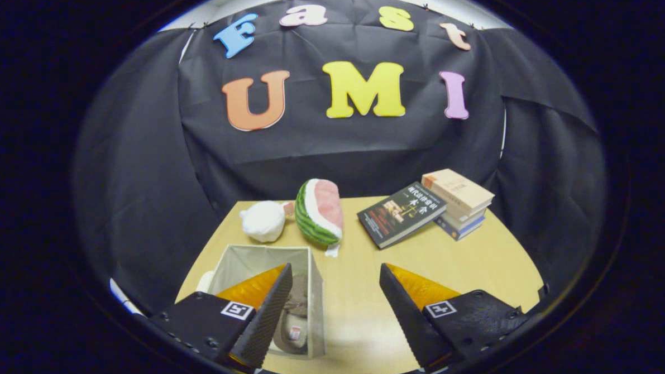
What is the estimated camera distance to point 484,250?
0.383 m

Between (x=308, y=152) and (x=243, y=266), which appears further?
(x=308, y=152)

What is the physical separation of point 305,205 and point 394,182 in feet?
1.689

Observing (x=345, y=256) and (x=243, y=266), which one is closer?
(x=243, y=266)

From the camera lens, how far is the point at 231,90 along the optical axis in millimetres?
632

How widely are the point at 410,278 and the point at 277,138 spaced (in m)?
0.780

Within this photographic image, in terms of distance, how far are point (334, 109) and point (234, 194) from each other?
2.355 ft

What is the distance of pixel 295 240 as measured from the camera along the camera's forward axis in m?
0.563

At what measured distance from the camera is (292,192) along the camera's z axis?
86.5 cm

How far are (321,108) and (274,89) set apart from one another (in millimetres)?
240

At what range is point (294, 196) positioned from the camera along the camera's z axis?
87.3 cm

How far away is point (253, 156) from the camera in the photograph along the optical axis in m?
0.780

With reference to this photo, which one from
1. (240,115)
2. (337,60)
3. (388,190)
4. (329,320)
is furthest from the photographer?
(388,190)

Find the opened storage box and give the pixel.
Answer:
(314, 297)

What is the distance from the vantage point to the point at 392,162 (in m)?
0.797

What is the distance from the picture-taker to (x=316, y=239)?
0.485m

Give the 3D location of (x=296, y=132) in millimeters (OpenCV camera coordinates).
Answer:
(-159, -270, 739)

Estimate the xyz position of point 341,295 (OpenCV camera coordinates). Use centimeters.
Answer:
(1.9, 29.8, 35.5)
